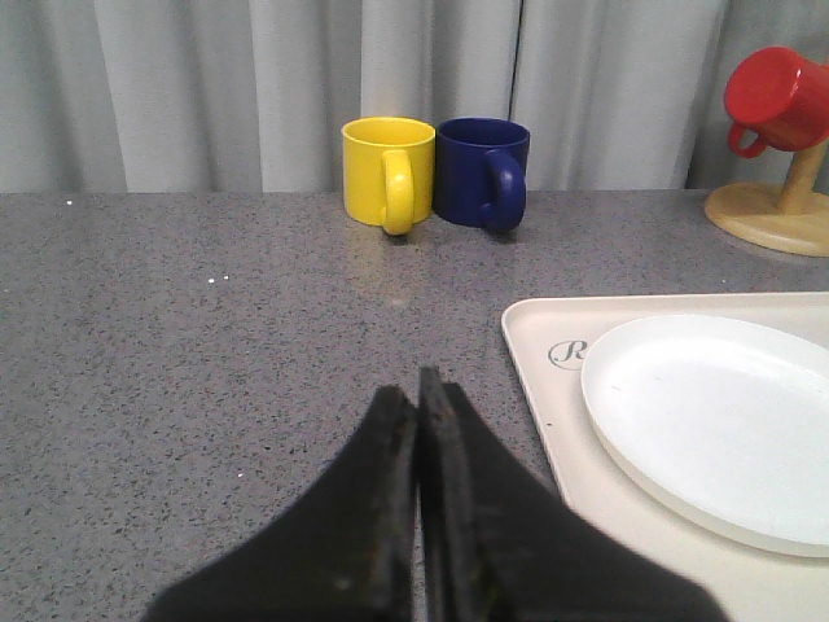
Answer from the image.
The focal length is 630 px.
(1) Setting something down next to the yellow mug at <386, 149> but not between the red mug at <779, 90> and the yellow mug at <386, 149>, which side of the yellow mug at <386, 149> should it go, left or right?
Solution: left
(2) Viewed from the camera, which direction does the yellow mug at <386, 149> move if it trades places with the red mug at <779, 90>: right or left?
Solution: right
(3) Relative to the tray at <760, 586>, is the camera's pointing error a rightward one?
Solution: no
